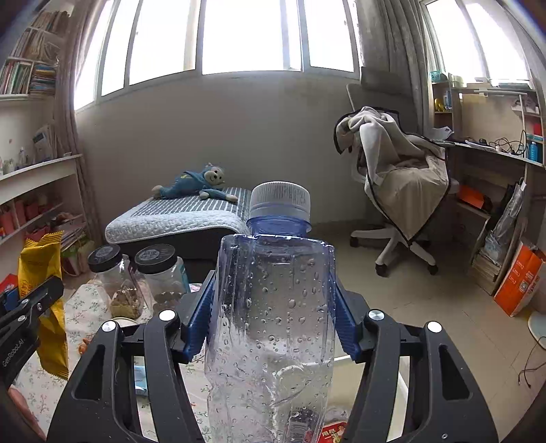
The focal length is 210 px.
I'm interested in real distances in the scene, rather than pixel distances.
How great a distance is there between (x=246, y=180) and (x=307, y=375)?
1203mm

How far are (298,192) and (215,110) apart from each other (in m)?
1.173

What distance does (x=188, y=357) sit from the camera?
0.062 metres

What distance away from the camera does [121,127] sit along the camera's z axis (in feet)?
3.175

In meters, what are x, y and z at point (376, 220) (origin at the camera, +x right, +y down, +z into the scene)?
(0.715, -0.016, 1.337)

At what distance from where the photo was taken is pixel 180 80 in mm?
944

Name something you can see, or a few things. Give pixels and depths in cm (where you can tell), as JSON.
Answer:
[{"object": "bottle", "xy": [273, 307], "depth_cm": 8.2}, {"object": "cluttered desk", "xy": [491, 153]}]

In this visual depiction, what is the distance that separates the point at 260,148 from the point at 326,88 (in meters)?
0.568

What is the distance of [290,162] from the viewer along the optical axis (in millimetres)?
1218

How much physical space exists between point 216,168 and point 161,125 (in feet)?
1.666

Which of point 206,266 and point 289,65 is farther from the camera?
point 289,65

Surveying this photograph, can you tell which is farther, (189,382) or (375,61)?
(375,61)

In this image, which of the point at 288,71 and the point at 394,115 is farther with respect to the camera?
the point at 288,71

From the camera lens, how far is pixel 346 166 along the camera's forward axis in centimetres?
126.7

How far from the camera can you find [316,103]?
110.2cm

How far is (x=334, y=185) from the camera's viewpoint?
1.304m

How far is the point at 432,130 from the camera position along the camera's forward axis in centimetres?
104.3

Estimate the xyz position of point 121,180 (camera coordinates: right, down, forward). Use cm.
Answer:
(-97.8, -27.3, 108.8)
